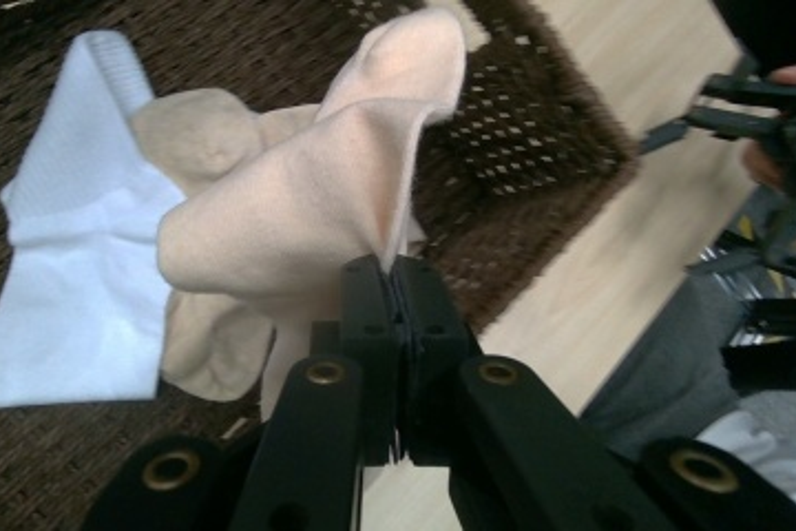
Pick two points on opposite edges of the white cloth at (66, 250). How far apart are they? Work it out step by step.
True size ≈ 18.4 cm
Endpoints: (45, 403), (98, 31)
Size in pixels = √((98 − 45)² + (403 − 31)²) = 376 px
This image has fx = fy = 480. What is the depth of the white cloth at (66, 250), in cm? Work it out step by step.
Depth = focal length × true size / size in pixels = 480 × 18.4 / 376 = 23.5 cm
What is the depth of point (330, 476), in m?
0.052
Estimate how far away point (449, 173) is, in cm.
32.3
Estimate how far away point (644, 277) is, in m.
0.383
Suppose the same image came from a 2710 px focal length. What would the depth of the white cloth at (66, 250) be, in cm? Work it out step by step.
Depth = focal length × true size / size in pixels = 2710 × 18.4 / 376 = 132.6 cm
